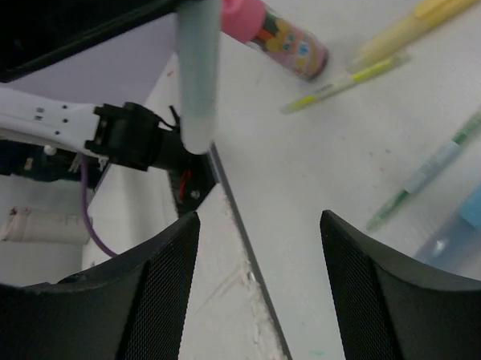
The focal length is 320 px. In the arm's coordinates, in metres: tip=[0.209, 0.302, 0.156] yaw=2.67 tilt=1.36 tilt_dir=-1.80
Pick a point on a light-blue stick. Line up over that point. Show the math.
Light-blue stick: pixel (474, 212)
Spot straight below the gripper: (404, 242)
Error right in the picture ≈ 0.054 m
Error up in the picture ≈ 0.011 m
Picture right, in the arm's axes = (cos(yaw), sin(yaw)) = (cos(2.67), sin(2.67)) = (-0.891, 0.454)
Picture up, in the arm's axes = (-sin(yaw), cos(yaw)) = (-0.454, -0.891)
Move = error right × picture right + error up × picture up = 0.054 × (-0.891, 0.454) + 0.011 × (-0.454, -0.891) = (-0.053, 0.015) m
Target = tip + move = (0.209, 0.302) + (-0.053, 0.015) = (0.156, 0.317) m
Length of the move = √((-0.053)² + 0.015²) = 0.055 m
Lined up before the move (within 0.02 m)? 0.055 ≥ 0.02, so no
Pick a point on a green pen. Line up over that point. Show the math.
Green pen: pixel (438, 159)
Spot straight below the gripper: (404, 242)
Error right in the picture ≈ 0.037 m
Error up in the picture ≈ 0.057 m
Picture right, in the arm's axes = (cos(yaw), sin(yaw)) = (cos(2.67), sin(2.67)) = (-0.891, 0.454)
Picture up, in the arm's axes = (-sin(yaw), cos(yaw)) = (-0.454, -0.891)
Move = error right × picture right + error up × picture up = 0.037 × (-0.891, 0.454) + 0.057 × (-0.454, -0.891) = (-0.059, -0.034) m
Target = tip + move = (0.209, 0.302) + (-0.059, -0.034) = (0.150, 0.268) m
Length of the move = √((-0.059)² + (-0.034)²) = 0.068 m
Lined up before the move (within 0.02 m)? 0.068 ≥ 0.02, so no
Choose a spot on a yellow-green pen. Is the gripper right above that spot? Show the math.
Yellow-green pen: pixel (341, 83)
Spot straight below the gripper: (404, 242)
Error right in the picture ≈ -0.032 m
Error up in the picture ≈ 0.160 m
Picture right, in the arm's axes = (cos(yaw), sin(yaw)) = (cos(2.67), sin(2.67)) = (-0.891, 0.454)
Picture up, in the arm's axes = (-sin(yaw), cos(yaw)) = (-0.454, -0.891)
Move = error right × picture right + error up × picture up = -0.032 × (-0.891, 0.454) + 0.160 × (-0.454, -0.891) = (-0.044, -0.157) m
Target = tip + move = (0.209, 0.302) + (-0.044, -0.157) = (0.165, 0.145) m
Length of the move = √((-0.044)² + (-0.157)²) = 0.163 m
Lined up (within 0.02 m)? 0.163 ≥ 0.02, so no
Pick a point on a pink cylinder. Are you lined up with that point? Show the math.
Pink cylinder: pixel (273, 31)
Spot straight below the gripper: (404, 242)
Error right in the picture ≈ -0.052 m
Error up in the picture ≈ 0.192 m
Picture right, in the arm's axes = (cos(yaw), sin(yaw)) = (cos(2.67), sin(2.67)) = (-0.891, 0.454)
Picture up, in the arm's axes = (-sin(yaw), cos(yaw)) = (-0.454, -0.891)
Move = error right × picture right + error up × picture up = -0.052 × (-0.891, 0.454) + 0.192 × (-0.454, -0.891) = (-0.041, -0.195) m
Target = tip + move = (0.209, 0.302) + (-0.041, -0.195) = (0.168, 0.107) m
Length of the move = √((-0.041)² + (-0.195)²) = 0.199 m
Lined up (within 0.02 m)? 0.199 ≥ 0.02, so no
